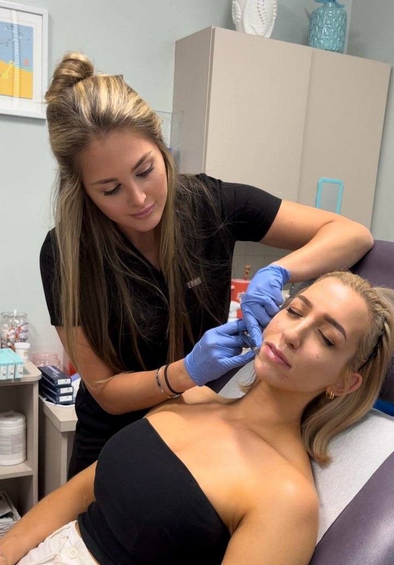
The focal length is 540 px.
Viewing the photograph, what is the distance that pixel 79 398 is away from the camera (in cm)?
160

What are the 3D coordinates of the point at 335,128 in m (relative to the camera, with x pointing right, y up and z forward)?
(0.71, 0.79, 2.80)

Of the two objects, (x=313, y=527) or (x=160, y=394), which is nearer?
(x=313, y=527)

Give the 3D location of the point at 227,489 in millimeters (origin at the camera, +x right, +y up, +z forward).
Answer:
(63, -424, 1113)

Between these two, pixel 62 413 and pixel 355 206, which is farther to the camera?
pixel 355 206

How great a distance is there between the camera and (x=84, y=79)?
1250 mm

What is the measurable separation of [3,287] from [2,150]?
0.62m

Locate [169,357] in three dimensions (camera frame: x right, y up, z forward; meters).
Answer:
(-0.07, -0.20, 1.45)

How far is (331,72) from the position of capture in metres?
2.74

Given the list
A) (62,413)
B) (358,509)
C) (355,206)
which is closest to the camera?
(358,509)

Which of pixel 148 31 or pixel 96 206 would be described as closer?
pixel 96 206

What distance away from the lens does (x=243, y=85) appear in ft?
8.34

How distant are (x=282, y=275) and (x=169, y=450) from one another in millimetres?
488

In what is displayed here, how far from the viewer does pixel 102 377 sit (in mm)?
1406

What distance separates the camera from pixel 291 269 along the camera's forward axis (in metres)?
1.34

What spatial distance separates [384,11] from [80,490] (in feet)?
9.33

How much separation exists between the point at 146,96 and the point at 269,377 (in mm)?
1960

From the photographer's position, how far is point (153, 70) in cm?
270

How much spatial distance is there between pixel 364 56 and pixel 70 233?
2.46 meters

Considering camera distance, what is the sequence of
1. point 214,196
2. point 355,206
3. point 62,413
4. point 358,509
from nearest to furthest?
point 358,509, point 214,196, point 62,413, point 355,206

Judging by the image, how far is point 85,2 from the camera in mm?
2484

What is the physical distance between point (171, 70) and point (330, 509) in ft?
7.49

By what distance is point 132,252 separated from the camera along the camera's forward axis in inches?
55.3
